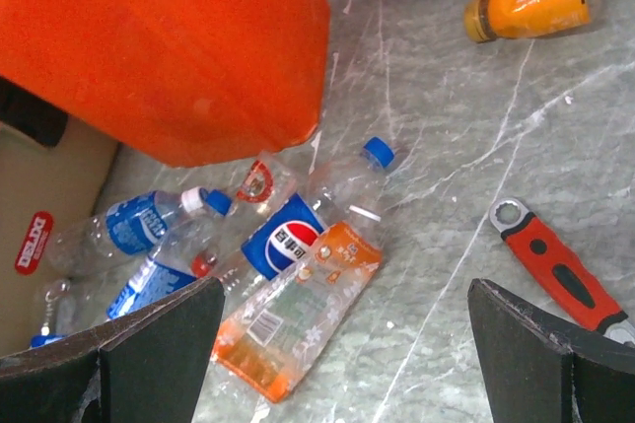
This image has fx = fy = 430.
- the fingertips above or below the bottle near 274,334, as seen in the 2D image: Above.
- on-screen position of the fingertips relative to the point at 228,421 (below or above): Above.
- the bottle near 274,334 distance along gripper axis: 9.4cm.
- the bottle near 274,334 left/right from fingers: Left 7.2cm.
